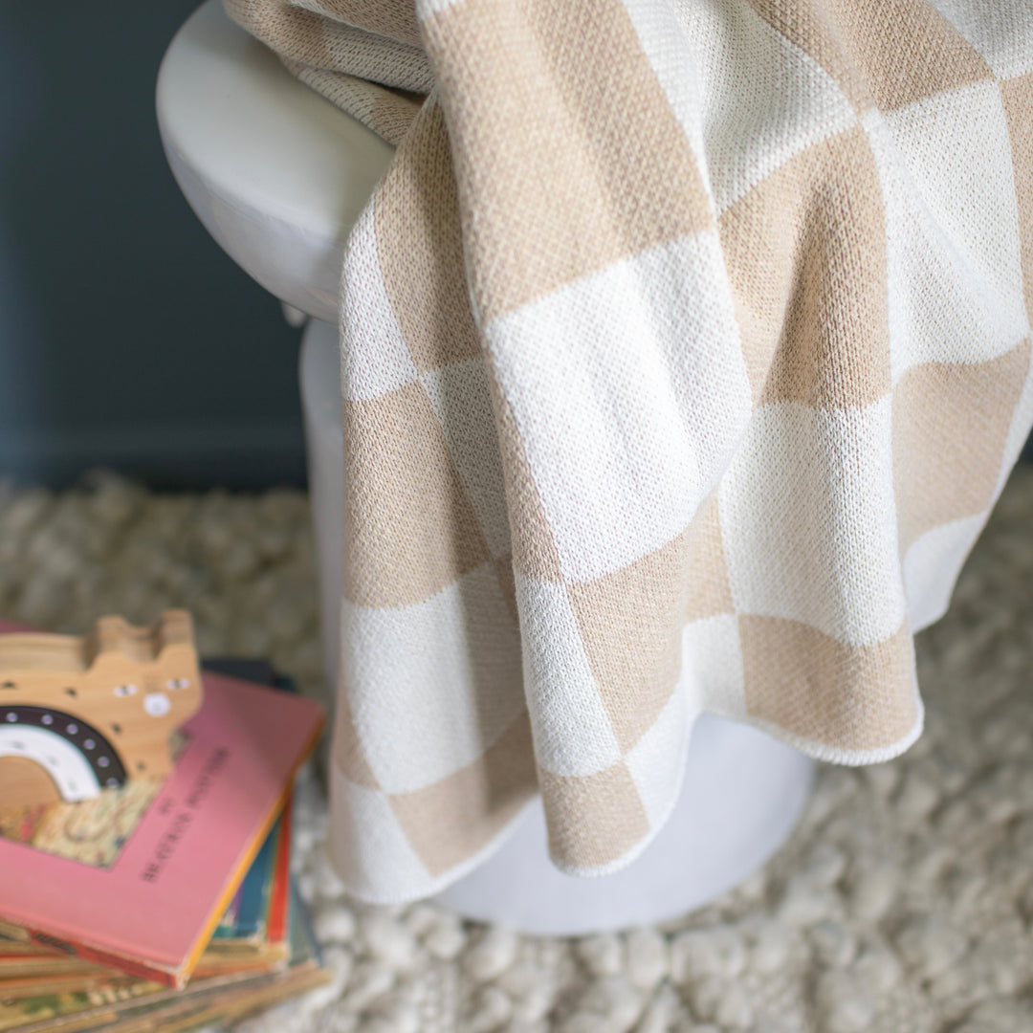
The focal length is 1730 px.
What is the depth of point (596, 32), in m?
0.631
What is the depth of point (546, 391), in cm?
63.9
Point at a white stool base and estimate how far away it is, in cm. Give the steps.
Location: (519, 873)
Endpoints: (300, 373), (710, 898)
Apparent size = √((710 - 300)² + (898 - 373)²) = 666 px
Physical size ≈ 36.0 cm
Depth = focal length · physical size / apparent size = 1730 · 36.0 / 666 = 93.5 cm
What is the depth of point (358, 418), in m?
0.681
